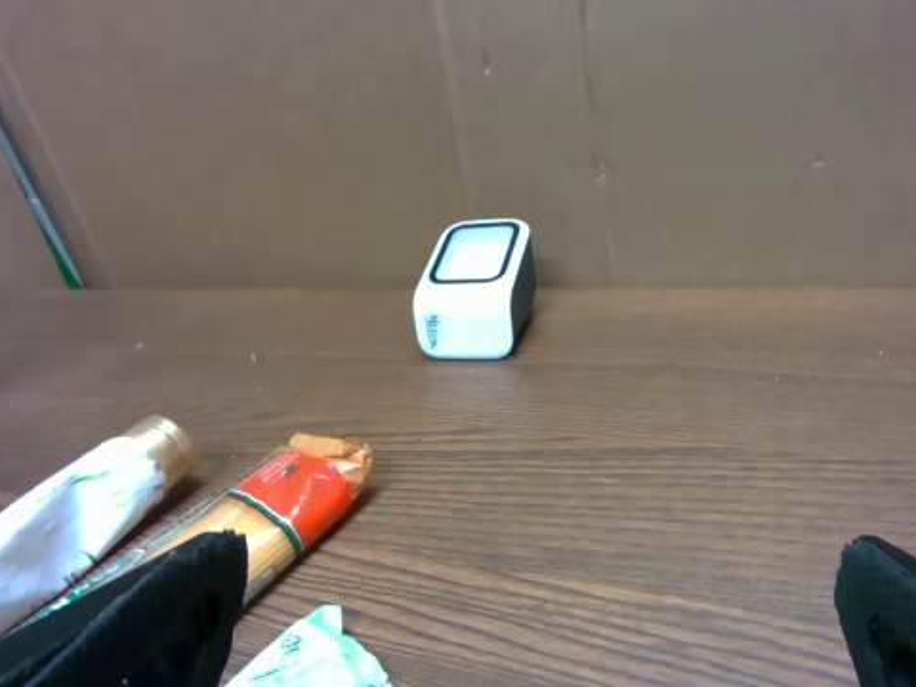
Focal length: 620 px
lateral gap from the fingertips to the white barcode scanner (cm; count left as positive): 5.7
fingers to the white barcode scanner forward along the gripper's pointing direction (cm): 41.6
